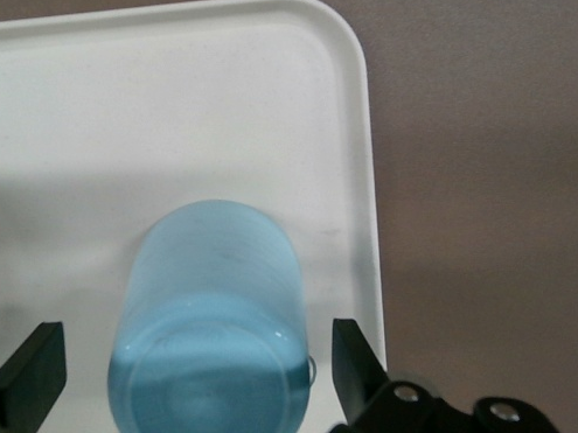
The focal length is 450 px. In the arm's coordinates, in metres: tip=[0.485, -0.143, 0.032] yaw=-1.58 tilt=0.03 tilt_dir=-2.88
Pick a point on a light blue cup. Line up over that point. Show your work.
Light blue cup: pixel (210, 354)
Where the gripper would land: (200, 328)
Offset right in the image ~ 0.006 m
Offset up in the image ~ 0.016 m, after correcting for the viewing angle (in raw pixels, the point is below the landing spot)
Image right, in the arm's axes = (cos(yaw), sin(yaw)) = (cos(-1.58), sin(-1.58)) = (-0.009, -1.000)
Image up, in the arm's axes = (-sin(yaw), cos(yaw)) = (1.000, -0.009)
Move = offset right * image right + offset up * image up = 0.006 * (-0.009, -1.000) + 0.016 * (1.000, -0.009) = (0.016, -0.006) m
Target = tip + move = (0.485, -0.143) + (0.016, -0.006) = (0.501, -0.149) m
Distance to move = sqrt(0.016**2 + (-0.006)**2) = 0.017 m
Lined up before the move (within 0.02 m)? 0.017 < 0.02, so yes
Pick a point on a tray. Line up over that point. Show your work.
Tray: pixel (53, 134)
Where the gripper would land: (200, 328)
Offset right in the image ~ -0.063 m
Offset up in the image ~ 0.069 m
Image right, in the arm's axes = (cos(yaw), sin(yaw)) = (cos(-1.58), sin(-1.58)) = (-0.009, -1.000)
Image up, in the arm's axes = (-sin(yaw), cos(yaw)) = (1.000, -0.009)
Move = offset right * image right + offset up * image up = -0.063 * (-0.009, -1.000) + 0.069 * (1.000, -0.009) = (0.070, 0.062) m
Target = tip + move = (0.485, -0.143) + (0.070, 0.062) = (0.555, -0.081) m
Distance to move = sqrt(0.070**2 + 0.062**2) = 0.094 m
Lined up before the move (within 0.02 m)? 0.094 >= 0.02, so no
